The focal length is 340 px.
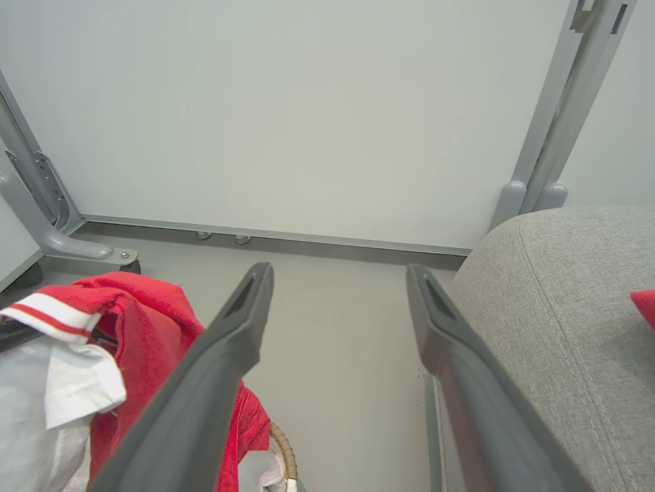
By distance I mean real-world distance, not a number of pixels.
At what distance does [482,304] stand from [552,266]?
0.069 metres

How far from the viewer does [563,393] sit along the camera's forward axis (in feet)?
0.669

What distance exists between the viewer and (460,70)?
20.78 inches

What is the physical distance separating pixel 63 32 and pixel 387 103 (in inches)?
23.08

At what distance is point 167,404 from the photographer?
6.4 cm

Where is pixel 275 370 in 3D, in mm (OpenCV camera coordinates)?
(-93, 224, 595)

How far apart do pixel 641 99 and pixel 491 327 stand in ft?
1.640

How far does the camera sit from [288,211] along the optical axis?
743 millimetres

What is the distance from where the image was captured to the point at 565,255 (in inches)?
11.14

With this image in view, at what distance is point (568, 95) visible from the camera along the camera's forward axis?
526 millimetres

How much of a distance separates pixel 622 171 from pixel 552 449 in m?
0.723

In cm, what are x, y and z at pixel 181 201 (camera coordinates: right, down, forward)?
(-33.6, -10.2, 78.2)

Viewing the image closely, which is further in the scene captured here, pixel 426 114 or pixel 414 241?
pixel 414 241

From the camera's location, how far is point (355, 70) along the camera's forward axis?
0.555 metres

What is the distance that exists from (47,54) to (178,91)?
0.265 meters

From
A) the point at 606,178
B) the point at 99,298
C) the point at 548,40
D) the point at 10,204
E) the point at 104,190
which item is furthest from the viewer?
the point at 104,190

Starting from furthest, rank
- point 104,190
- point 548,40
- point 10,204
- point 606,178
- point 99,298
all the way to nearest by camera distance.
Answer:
point 104,190, point 10,204, point 606,178, point 548,40, point 99,298

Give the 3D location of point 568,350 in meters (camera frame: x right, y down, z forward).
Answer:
(0.166, 0.071, 0.222)

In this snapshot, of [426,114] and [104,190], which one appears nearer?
[426,114]

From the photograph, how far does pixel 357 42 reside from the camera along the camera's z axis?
1.737 feet

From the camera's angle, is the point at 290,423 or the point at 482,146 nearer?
the point at 290,423

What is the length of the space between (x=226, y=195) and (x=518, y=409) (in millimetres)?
749

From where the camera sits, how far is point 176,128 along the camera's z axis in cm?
67.2
